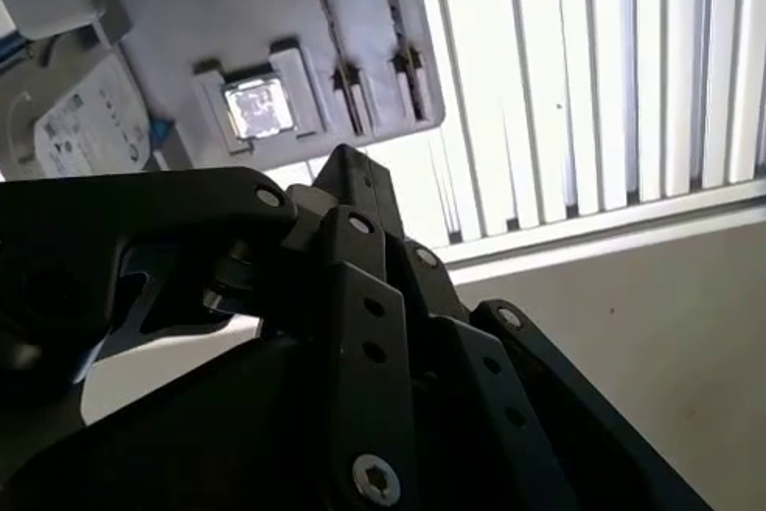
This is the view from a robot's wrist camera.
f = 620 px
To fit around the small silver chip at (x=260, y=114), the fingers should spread 0.036 metres.
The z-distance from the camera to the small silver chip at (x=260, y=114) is 0.358 metres.
